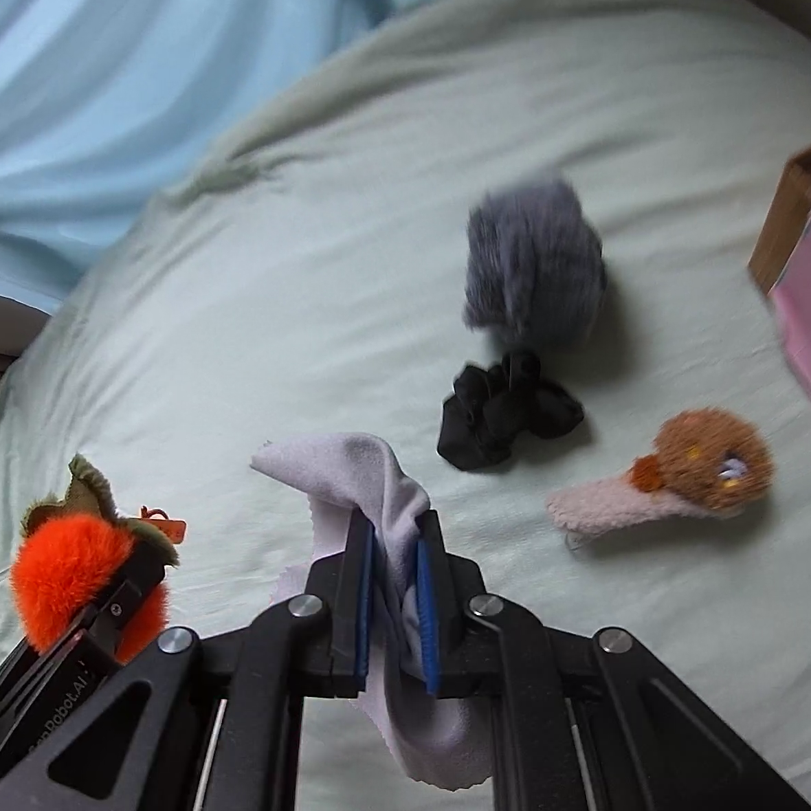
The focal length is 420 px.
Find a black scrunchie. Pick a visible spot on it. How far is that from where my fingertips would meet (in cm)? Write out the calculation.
Where the fingertips would meet: at (393, 534), depth ≈ 12.9 cm
Black scrunchie: at (502, 412), depth ≈ 22.6 cm
Ahead = object depth - fingertip depth = 22.6 - 12.9 = 9.7 cm
Right of the fingertips ≈ 6.0 cm
Down from the fingertips ≈ -3.9 cm
Straight-line distance = √(ahead² + right² + down²) = √(9.7² + 6.0² + (-3.9)²) = 12.1 cm
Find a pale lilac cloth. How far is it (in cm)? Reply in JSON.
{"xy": [348, 477], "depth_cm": 13.3}
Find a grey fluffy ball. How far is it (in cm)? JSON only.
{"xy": [534, 264], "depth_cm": 19.2}
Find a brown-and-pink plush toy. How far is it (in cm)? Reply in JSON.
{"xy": [685, 480], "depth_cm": 15.6}
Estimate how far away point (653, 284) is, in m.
0.22
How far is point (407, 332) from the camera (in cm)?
28.7
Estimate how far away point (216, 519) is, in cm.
32.2
